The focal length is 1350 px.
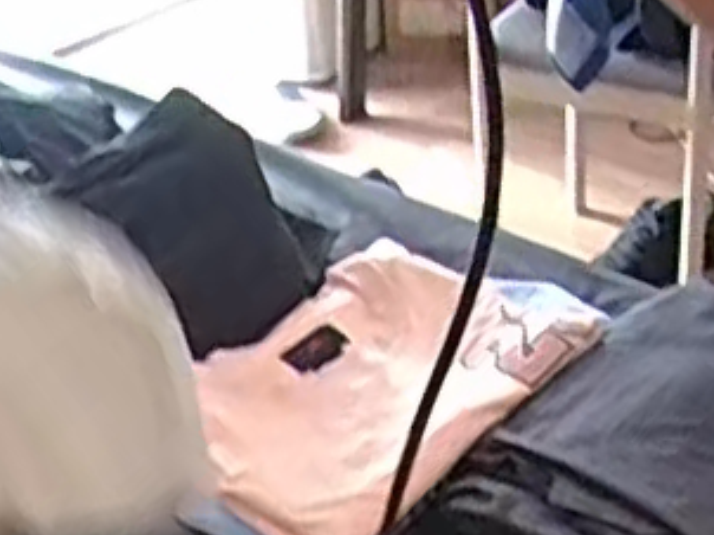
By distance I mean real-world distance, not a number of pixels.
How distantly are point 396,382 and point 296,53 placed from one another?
159.1 cm

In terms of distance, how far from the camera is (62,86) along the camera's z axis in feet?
5.32

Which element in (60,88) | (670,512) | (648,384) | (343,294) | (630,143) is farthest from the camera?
(630,143)

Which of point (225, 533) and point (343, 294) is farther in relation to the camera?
point (343, 294)

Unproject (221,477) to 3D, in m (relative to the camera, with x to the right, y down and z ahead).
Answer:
(-0.104, 0.161, 1.054)

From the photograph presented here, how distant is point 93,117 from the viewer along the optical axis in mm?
1591

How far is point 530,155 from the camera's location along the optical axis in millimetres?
2316

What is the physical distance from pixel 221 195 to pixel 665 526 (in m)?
0.56

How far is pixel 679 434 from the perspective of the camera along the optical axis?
3.189ft

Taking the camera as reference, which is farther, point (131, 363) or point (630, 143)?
point (630, 143)

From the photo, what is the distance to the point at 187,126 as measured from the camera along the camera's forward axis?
1.30m

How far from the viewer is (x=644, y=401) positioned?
1.01m

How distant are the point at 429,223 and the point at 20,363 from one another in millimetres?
851

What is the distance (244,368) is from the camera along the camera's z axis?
1.15 meters

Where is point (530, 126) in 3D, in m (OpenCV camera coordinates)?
(0.291, -0.236, 2.240)

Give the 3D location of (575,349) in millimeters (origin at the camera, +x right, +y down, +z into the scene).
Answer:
(182, 68, 1108)

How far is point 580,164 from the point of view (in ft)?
7.36

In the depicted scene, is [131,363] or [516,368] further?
[516,368]

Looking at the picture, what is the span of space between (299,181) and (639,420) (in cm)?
57.9

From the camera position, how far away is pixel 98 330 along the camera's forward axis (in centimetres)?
64.0

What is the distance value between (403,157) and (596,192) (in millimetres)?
350

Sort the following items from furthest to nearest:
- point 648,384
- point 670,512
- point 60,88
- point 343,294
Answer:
point 60,88 → point 343,294 → point 648,384 → point 670,512

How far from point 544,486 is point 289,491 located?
0.20 meters
